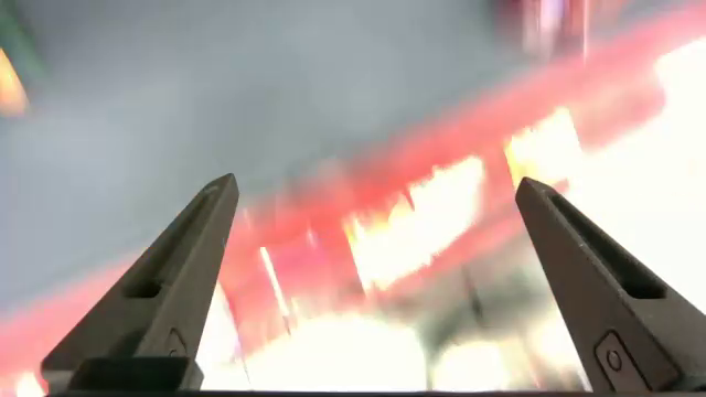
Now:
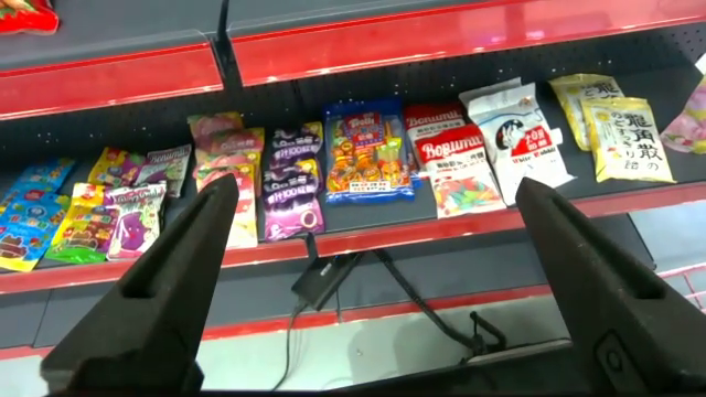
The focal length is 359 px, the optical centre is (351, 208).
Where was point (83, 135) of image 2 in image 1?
out of view
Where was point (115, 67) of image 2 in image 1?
out of view
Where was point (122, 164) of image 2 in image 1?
out of view
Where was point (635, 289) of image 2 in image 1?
on the gripper
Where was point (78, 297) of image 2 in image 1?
out of view
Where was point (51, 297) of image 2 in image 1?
out of view
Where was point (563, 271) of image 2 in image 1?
on the gripper
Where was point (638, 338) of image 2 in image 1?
on the gripper
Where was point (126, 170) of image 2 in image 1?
out of view
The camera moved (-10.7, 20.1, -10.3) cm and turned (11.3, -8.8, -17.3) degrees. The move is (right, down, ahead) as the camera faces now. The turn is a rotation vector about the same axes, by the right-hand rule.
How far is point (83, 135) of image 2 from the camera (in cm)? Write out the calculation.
Match in image 1: out of view, so can't triangulate
Depth by eye: about 77.5 cm
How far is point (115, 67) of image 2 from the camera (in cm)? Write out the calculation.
Match in image 1: out of view, so can't triangulate
Depth by eye: about 31.1 cm
